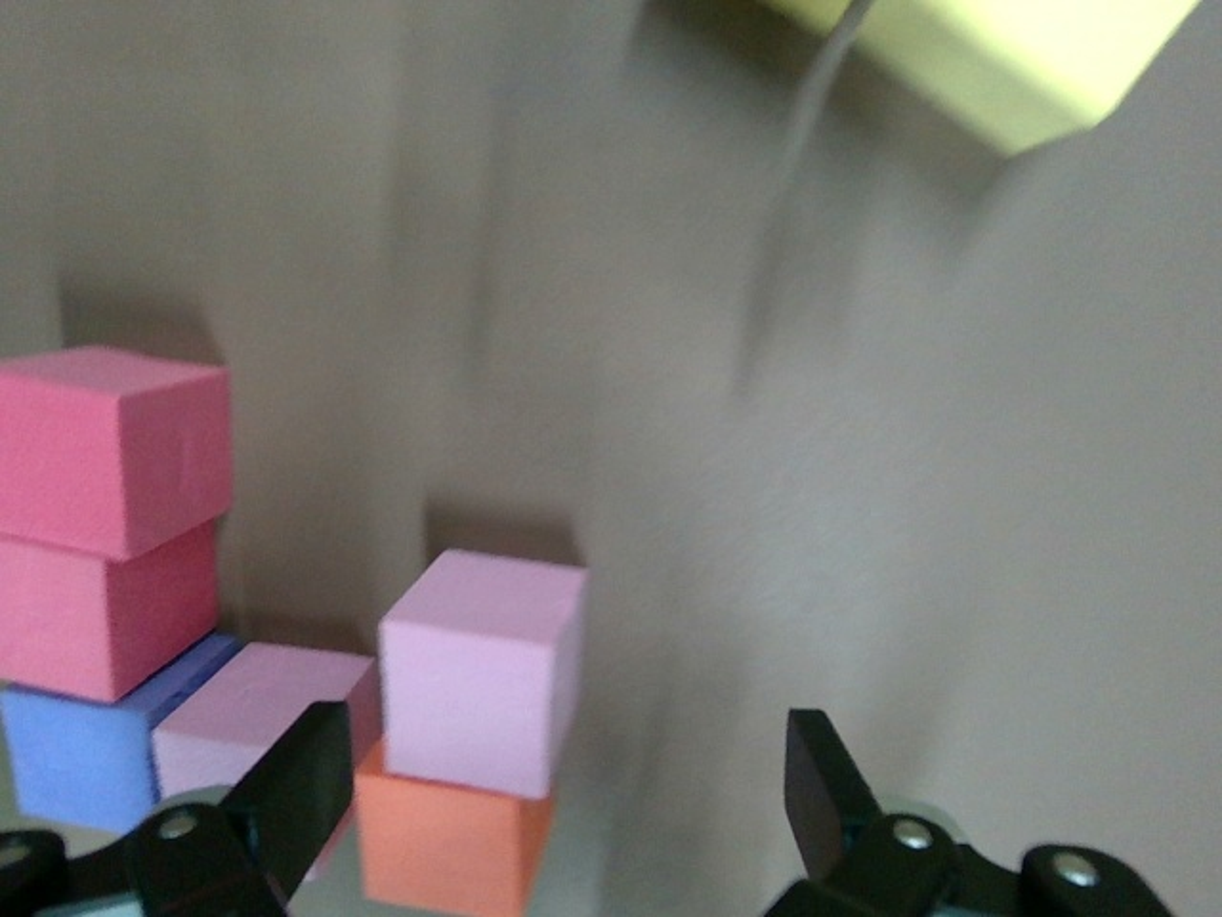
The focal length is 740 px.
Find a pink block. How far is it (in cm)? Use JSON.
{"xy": [482, 640], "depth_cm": 24.3}
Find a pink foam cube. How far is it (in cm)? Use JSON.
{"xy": [90, 625], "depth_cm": 26.7}
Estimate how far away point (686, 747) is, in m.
0.313
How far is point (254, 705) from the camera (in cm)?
28.8
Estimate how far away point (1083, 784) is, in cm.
29.2
